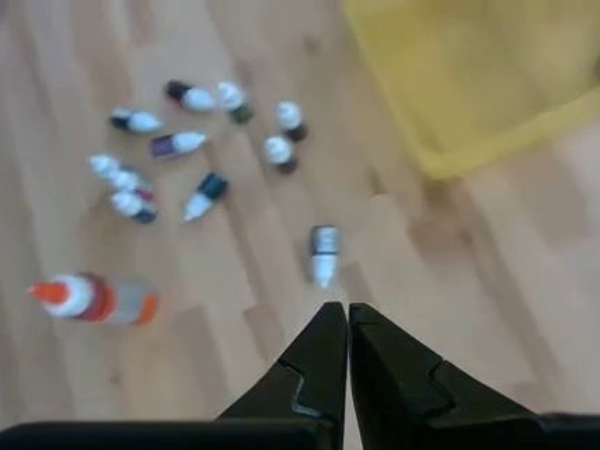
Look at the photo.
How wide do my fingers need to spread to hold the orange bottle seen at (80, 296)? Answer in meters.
That'd be about 0.031 meters.
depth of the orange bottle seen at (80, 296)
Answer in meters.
0.300 meters from the camera.
